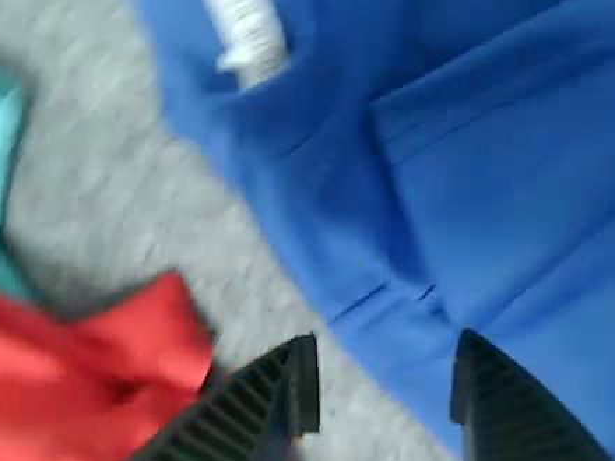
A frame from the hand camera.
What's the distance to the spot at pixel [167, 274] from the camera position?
Roughly 200 mm.
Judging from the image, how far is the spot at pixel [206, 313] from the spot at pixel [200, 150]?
Roughly 52 mm.
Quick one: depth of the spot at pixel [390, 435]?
Roughly 196 mm.
